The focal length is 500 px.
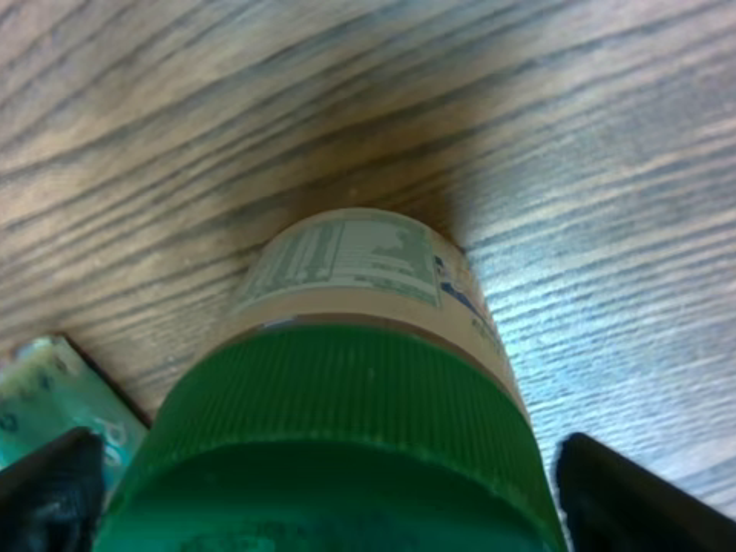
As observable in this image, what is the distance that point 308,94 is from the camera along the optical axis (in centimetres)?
11.8

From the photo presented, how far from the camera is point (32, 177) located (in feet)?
0.42

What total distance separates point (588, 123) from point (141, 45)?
0.11 metres

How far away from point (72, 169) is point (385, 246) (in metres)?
0.09

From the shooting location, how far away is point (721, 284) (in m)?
0.14

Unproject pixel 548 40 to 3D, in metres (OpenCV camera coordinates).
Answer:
(0.040, -0.053, 0.112)

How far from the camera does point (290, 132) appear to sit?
4.82 inches

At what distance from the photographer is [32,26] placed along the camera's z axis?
0.11 metres

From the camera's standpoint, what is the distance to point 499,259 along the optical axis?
0.442 feet

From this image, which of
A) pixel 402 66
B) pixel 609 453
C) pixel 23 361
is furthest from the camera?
pixel 23 361

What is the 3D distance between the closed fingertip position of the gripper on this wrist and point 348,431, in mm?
45

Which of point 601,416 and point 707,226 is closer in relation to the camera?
point 707,226

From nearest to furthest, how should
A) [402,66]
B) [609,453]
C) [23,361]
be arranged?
[609,453] → [402,66] → [23,361]

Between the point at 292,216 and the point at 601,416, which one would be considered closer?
the point at 292,216

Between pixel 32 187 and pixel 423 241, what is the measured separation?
0.11 m

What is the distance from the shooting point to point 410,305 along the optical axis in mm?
80

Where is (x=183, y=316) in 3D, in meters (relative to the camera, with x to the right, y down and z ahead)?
(-0.055, 0.012, 0.146)

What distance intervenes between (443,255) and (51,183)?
106 millimetres

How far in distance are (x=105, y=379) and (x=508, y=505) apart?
0.468ft

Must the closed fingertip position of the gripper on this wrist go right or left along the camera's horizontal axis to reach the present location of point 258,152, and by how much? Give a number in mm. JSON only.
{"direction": "left", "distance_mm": 23}

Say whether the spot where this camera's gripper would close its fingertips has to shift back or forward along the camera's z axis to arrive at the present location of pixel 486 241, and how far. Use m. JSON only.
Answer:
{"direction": "forward", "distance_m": 0.038}

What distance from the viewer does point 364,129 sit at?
12.2cm

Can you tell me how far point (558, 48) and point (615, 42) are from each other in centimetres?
1.2

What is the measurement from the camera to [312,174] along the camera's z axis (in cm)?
12.7

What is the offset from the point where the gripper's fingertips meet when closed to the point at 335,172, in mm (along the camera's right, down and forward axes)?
(-3, -61, 32)

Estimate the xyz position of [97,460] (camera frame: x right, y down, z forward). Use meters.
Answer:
(-0.049, 0.033, 0.087)

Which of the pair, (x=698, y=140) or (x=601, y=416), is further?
(x=601, y=416)
